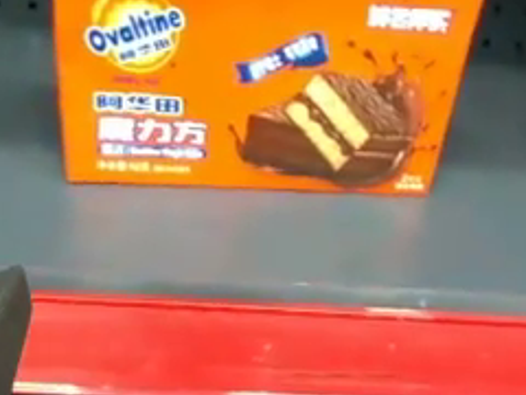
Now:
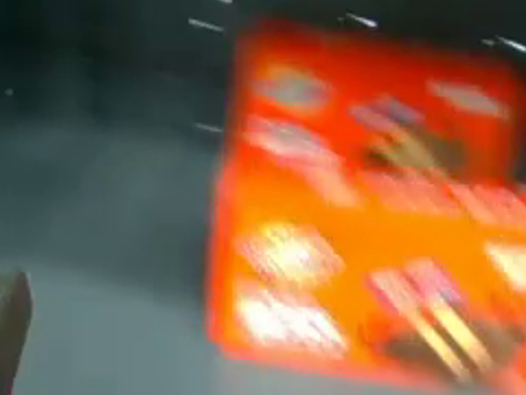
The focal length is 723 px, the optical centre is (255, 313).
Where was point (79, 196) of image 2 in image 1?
out of view
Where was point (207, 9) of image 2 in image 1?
out of view
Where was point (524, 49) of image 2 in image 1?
out of view
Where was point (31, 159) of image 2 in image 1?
out of view
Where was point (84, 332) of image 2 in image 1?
out of view
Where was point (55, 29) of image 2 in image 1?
out of view
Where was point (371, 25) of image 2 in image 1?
out of view
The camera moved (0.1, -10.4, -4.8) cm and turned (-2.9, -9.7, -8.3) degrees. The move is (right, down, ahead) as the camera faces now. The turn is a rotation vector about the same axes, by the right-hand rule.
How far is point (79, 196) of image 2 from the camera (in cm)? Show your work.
In image 1: out of view, so can't triangulate
Depth by eye: about 47.6 cm
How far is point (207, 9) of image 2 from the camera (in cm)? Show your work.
In image 1: out of view, so can't triangulate
Depth by eye: about 48.6 cm
